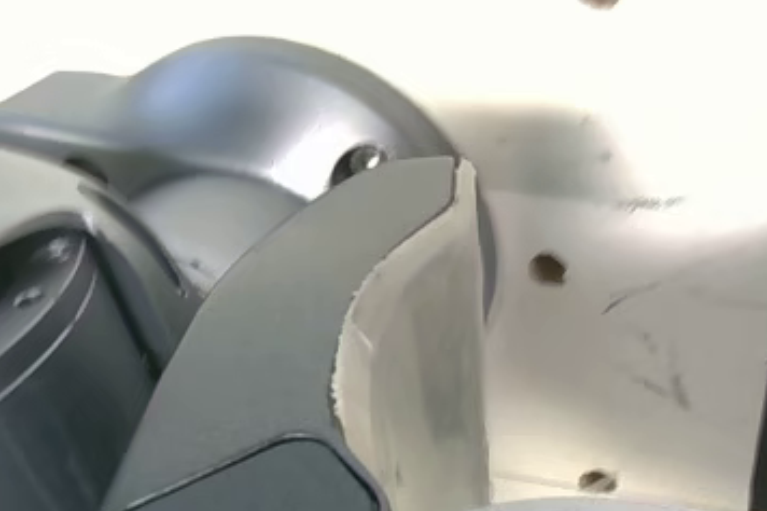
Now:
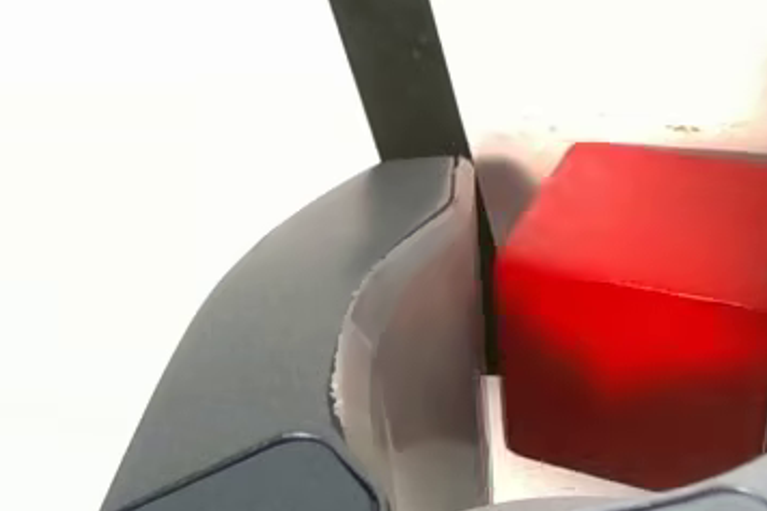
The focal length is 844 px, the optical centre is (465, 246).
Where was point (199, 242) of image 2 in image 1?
out of view
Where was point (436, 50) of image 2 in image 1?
out of view
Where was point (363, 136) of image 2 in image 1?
out of view
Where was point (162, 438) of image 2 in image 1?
on the gripper
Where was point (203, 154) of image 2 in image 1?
out of view
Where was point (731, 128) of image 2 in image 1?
out of view
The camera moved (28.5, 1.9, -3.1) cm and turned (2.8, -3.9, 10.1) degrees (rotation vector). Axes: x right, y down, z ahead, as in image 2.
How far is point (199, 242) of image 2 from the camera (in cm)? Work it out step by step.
Match in image 1: out of view, so can't triangulate
Estimated depth ≈ 18.2 cm
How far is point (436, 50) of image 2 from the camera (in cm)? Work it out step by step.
Match in image 1: out of view, so can't triangulate
Estimated depth ≈ 14.6 cm
